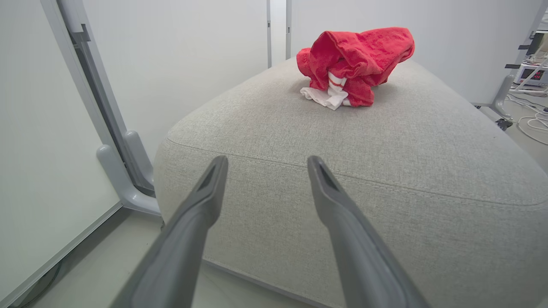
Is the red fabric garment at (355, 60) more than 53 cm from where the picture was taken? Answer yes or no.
no

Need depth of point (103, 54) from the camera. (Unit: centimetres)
45.9 cm

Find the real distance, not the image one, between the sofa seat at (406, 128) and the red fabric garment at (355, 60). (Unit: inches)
4.4 in

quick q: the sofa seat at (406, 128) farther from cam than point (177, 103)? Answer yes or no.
no

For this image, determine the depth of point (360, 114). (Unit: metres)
0.292 m

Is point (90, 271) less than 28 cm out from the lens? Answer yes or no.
no

